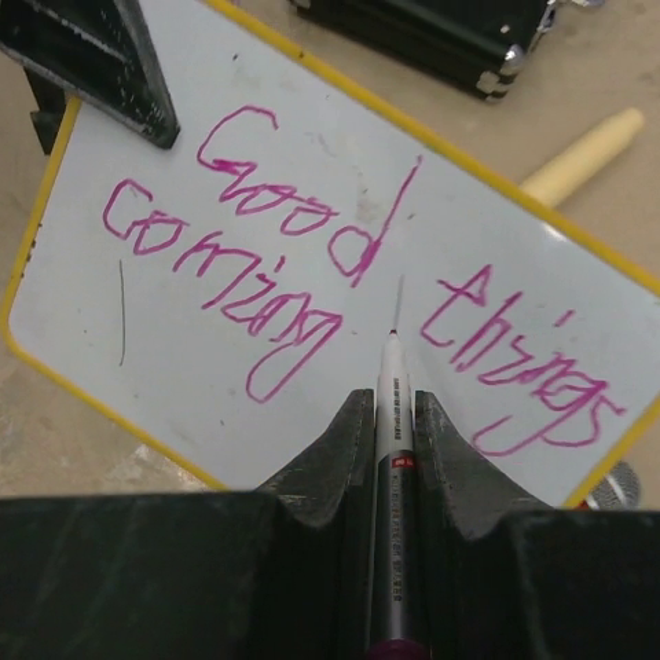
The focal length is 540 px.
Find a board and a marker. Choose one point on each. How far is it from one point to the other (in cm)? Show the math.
Board: pixel (205, 285), depth ≈ 25.5 cm
Marker: pixel (398, 619), depth ≈ 7.6 cm
Difference in the image plane ≈ 11.3 cm
Depth difference = 25.5 − 7.6 = 17.9 cm
Straight-line distance = √(difference in the image plane² + depth difference²) = √(11.3² + 17.9²) = 21.2 cm
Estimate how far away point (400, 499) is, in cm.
9.9
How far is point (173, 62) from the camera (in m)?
0.231
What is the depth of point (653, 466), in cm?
44.5
